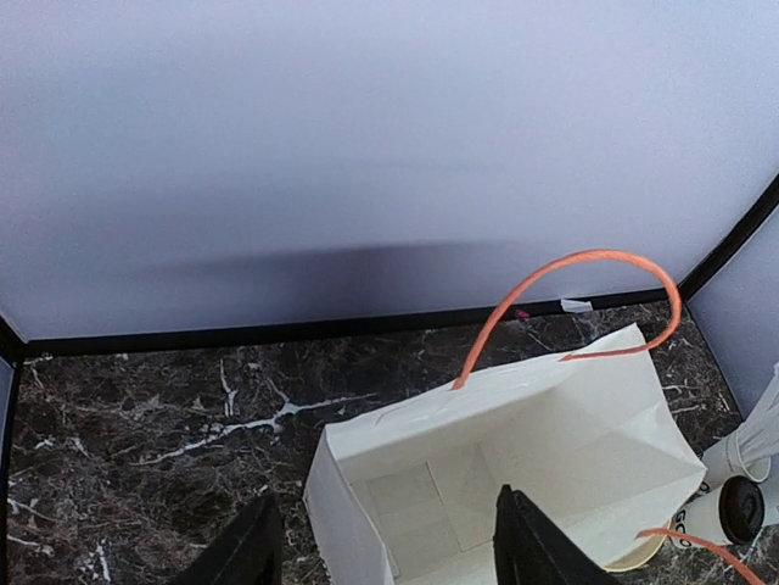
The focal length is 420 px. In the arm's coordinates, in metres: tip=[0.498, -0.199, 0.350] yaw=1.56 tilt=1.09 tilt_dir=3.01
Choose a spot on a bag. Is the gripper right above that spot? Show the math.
Bag: pixel (577, 432)
Going straight down, the gripper lands at: (315, 555)
Gap right in the image ≈ 0.165 m
Gap up in the image ≈ 0.068 m
Image right, in the arm's axes = (cos(yaw), sin(yaw)) = (cos(1.56), sin(1.56)) = (0.011, 1.000)
Image up, in the arm's axes = (-sin(yaw), cos(yaw)) = (-1.000, 0.011)
Move = gap right × image right + gap up × image up = 0.165 × (0.011, 1.000) + 0.068 × (-1.000, 0.011) = (-0.066, 0.166) m
Target = tip + move = (0.498, -0.199) + (-0.066, 0.166) = (0.432, -0.033) m
Length of the move = √((-0.066)² + 0.166²) = 0.179 m
Lined up (within 0.02 m)? 0.179 ≥ 0.02, so no
